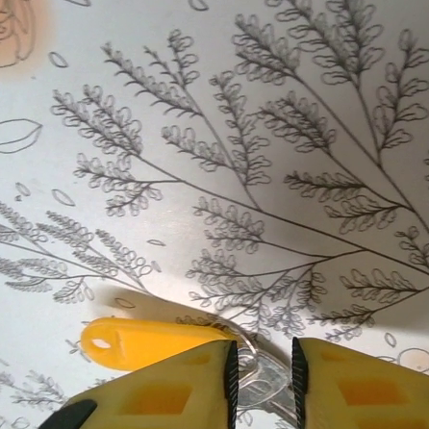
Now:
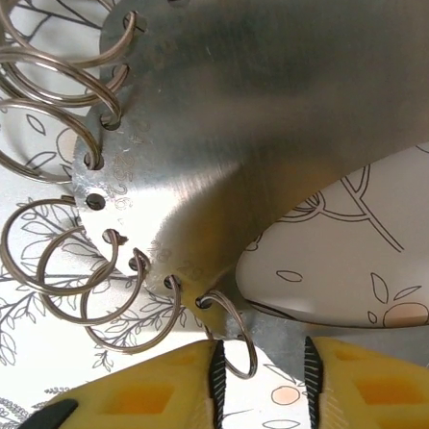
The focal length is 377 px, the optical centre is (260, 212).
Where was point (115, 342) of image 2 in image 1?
out of view
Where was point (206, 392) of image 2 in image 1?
on the gripper
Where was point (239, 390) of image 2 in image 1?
out of view
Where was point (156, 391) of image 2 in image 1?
on the gripper
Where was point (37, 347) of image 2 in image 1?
out of view
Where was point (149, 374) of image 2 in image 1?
on the gripper
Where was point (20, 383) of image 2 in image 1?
out of view
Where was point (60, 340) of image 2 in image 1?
out of view
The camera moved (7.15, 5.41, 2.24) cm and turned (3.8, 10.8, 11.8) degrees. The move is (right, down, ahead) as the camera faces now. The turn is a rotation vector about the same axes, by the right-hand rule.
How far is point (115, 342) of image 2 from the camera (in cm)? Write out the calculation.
In image 1: out of view, so can't triangulate
Depth ≈ 10.4 cm
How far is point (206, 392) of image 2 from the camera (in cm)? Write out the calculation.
In image 1: it moves with the camera, so can't triangulate
Depth ≈ 7.2 cm
